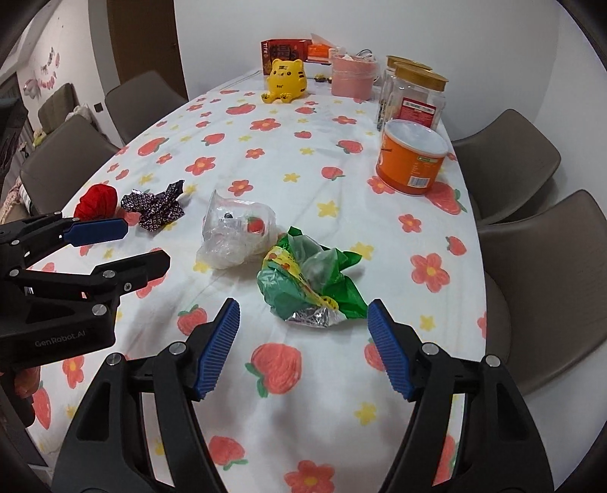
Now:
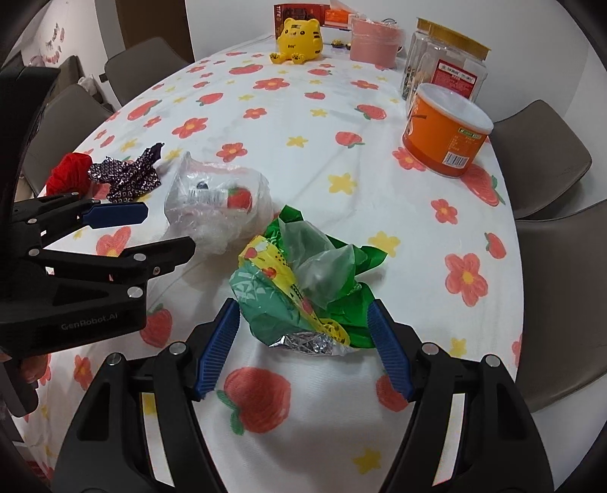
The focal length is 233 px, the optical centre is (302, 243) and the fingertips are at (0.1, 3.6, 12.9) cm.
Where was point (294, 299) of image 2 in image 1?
[302, 282]
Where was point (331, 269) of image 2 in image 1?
[323, 264]
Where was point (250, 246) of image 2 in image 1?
[271, 252]
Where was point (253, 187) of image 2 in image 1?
[265, 217]
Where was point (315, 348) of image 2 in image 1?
[317, 320]
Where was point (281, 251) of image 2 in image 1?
[291, 254]
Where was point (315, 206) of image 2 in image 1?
[310, 226]
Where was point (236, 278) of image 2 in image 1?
[261, 274]
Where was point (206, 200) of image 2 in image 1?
[232, 226]
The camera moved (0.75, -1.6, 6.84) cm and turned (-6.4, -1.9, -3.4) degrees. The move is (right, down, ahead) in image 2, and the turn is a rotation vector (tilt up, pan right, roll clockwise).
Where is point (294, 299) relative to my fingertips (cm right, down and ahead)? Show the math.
Same point in image 1: (302, 282)
Lens distortion: small
With the camera's turn undone = (302, 282) rotated by (6.4, 1.9, 3.4) degrees = (308, 256)
Disparity in y = 256 - 299 = -43 px
Pixels from centre = 256 - 243 = 13 px
Depth = (focal length · move down - pixels from centre · move ahead) / disparity = (233 · (-1.6) - 13 · 6.84) / (-43) = (-372.8 - 88.92) / (-43) = -461.72 / (-43) = 10.7 cm
Right of the camera = (x - centre x) · depth / focal length = (294 - 302) · 10.7 / 233 = -0.4 cm
Down from the camera = (y - centre y) · depth / focal length = (299 - 243) · 10.7 / 233 = 2.6 cm
From the fingertips = (right, down, depth) - fingertips = (-0.4, 2.6, 10.7) - (0.1, 3.6, 12.9) = (-0.5, -1.0, -2.2) cm
Would the fingertips close on that exact spot? maybe
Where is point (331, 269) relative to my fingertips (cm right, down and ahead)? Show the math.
Same point in image 1: (323, 264)
Lens distortion: small
With the camera's turn undone = (323, 264) rotated by (6.4, 1.9, 3.4) degrees = (330, 239)
Disparity in y = 239 - 269 = -30 px
Pixels from centre = 239 - 243 = -4 px
Depth = (focal length · move down - pixels from centre · move ahead) / disparity = (233 · (-1.6) - (-4) · 6.84) / (-30) = (-372.8 - (-27.36)) / (-30) = -345.44 / (-30) = 11.5 cm
Right of the camera = (x - centre x) · depth / focal length = (331 - 302) · 11.5 / 233 = 1.4 cm
Down from the camera = (y - centre y) · depth / focal length = (269 - 243) · 11.5 / 233 = 1.3 cm
From the fingertips = (right, down, depth) - fingertips = (1.4, 1.3, 11.5) - (0.1, 3.6, 12.9) = (1.3, -2.3, -1.4) cm
Would the fingertips close on that exact spot? no
